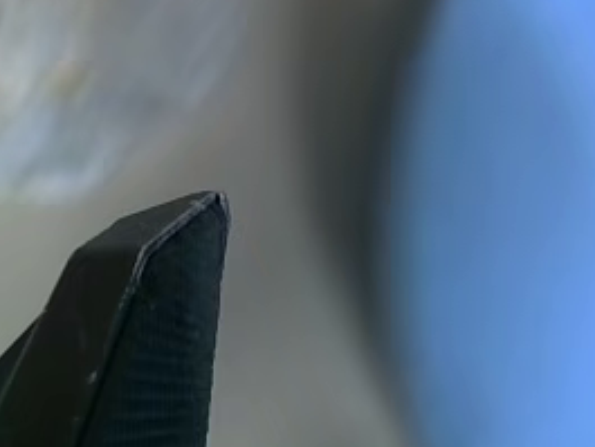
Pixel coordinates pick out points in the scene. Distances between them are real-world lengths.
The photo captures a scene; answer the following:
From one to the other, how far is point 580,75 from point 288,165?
69mm

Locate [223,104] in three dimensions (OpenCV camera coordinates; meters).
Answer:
(-0.011, -0.018, 0.134)

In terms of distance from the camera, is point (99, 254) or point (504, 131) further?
point (504, 131)

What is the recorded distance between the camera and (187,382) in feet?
0.282

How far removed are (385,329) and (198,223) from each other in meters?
0.063

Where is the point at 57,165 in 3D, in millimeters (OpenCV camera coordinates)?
(-31, -8, 120)

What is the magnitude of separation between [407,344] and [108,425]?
0.089 m

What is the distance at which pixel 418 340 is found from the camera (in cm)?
15.1

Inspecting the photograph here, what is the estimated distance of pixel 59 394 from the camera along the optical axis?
0.066 metres

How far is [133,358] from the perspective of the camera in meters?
0.072

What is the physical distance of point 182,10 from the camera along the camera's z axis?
128mm

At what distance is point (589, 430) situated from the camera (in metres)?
0.174

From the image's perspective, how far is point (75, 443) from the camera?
0.063 metres

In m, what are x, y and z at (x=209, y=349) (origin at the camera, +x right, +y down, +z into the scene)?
(-0.009, 0.013, 0.097)

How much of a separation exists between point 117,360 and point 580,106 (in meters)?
0.129

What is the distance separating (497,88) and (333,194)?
0.128 ft

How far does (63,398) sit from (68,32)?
0.067 meters

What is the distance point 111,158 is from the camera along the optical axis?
0.406 feet

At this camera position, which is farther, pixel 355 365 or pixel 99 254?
pixel 355 365

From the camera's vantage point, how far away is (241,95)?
135 millimetres

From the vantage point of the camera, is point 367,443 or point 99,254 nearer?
point 99,254
